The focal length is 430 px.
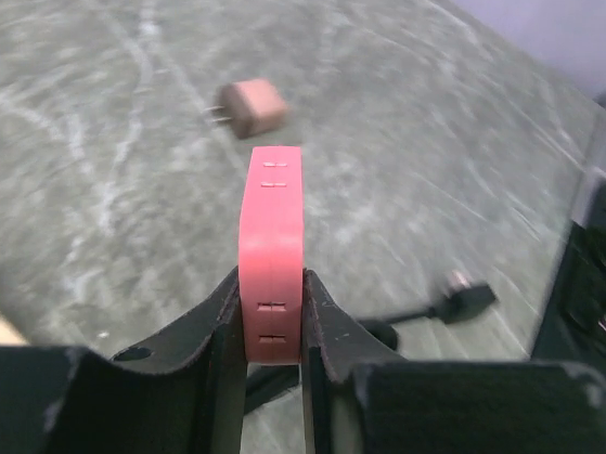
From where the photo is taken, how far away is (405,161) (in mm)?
401

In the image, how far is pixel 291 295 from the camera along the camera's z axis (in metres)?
0.109

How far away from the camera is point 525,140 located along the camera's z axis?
0.474m

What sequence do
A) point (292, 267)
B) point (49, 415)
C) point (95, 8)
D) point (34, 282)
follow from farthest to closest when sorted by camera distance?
point (95, 8) > point (34, 282) > point (292, 267) > point (49, 415)

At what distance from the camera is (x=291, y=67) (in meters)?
0.418

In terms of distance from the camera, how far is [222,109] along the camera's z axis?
13.93 inches

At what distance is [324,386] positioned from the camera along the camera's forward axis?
3.2cm

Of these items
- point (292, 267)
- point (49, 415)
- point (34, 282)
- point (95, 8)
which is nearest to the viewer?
point (49, 415)

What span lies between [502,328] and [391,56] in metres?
0.309

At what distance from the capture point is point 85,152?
30.8 cm

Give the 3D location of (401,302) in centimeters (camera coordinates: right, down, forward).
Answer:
(7.6, 5.8, 32.7)

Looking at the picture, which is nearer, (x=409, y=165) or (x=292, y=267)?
(x=292, y=267)

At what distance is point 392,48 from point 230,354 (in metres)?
0.482

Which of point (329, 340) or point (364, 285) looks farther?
point (364, 285)

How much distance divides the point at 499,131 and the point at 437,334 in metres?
0.261

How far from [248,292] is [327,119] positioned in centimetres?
31.4

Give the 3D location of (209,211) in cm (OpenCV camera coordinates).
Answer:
(-6.9, -1.1, 31.5)

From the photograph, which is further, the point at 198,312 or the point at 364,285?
the point at 364,285

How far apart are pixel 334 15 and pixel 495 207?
0.277 m

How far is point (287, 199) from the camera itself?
117 mm

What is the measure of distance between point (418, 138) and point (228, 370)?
0.395 meters

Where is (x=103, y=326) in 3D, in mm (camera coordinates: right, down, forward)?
(-122, 61, 256)

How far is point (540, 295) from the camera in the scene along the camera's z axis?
373 millimetres
